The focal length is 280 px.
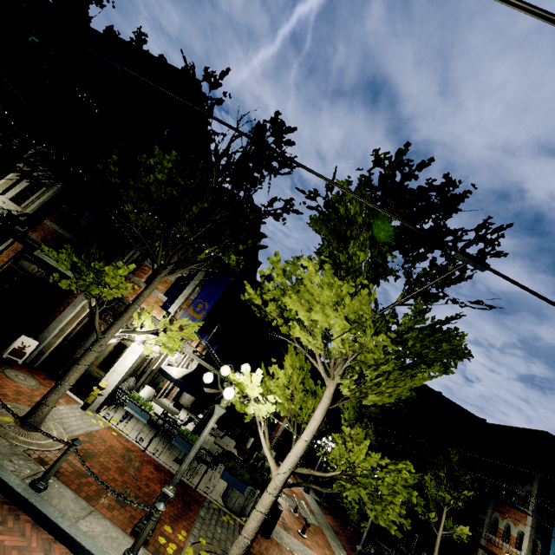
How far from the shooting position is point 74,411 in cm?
834

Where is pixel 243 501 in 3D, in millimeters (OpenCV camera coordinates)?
(-1066, 6974, 8633)

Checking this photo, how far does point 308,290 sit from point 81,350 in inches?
355

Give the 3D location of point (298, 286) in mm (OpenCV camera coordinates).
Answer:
(502, 215, 6559)

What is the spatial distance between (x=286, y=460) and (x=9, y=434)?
5734 mm

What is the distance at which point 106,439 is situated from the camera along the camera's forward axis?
8062 mm

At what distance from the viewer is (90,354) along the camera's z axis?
6.95m

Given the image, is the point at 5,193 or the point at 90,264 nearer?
the point at 90,264

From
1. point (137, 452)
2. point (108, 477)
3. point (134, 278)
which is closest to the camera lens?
point (108, 477)

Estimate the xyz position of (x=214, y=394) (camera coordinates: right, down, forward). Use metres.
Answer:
(-3.29, 6.11, 14.53)

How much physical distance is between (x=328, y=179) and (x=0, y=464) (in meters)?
7.04

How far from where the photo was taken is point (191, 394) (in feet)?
38.0

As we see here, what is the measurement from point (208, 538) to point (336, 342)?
5.63m

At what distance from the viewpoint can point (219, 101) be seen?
7.94 meters

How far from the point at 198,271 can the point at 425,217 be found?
7974mm

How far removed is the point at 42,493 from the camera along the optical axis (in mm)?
4793

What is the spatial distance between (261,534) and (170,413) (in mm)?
5637

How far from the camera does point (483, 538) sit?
60.3 ft

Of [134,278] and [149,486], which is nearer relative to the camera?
[149,486]

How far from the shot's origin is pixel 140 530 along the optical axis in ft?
17.2

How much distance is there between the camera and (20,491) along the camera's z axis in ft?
14.9

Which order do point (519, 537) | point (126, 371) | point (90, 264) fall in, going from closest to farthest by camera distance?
point (90, 264) < point (126, 371) < point (519, 537)

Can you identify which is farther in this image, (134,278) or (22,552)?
(134,278)
